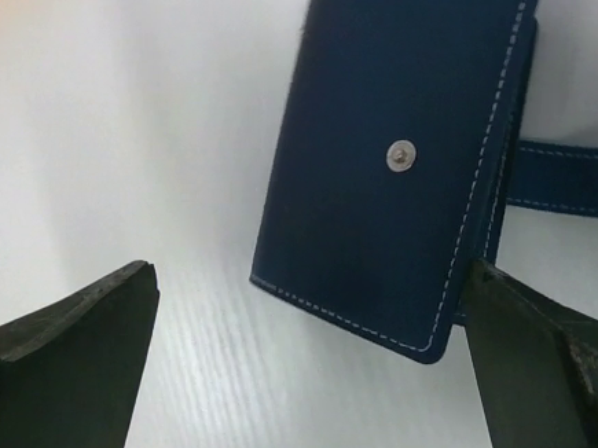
**Question:** I want to know how far the card holder seen at (399, 162) is from the camera. Give it in m. Just the number.
**Answer:** 0.150

**Question:** I need the actual distance from the card holder seen at (399, 162) to the spot at (248, 18), not the on-screen one. Give it in m. Just the number.
**Answer:** 0.087

**Question:** the depth at the spot at (352, 129), in m? Just the number.
**Answer:** 0.160

**Question:** Estimate the distance between the camera and the spot at (561, 176). Give it in m. Just the number.
**Answer:** 0.166

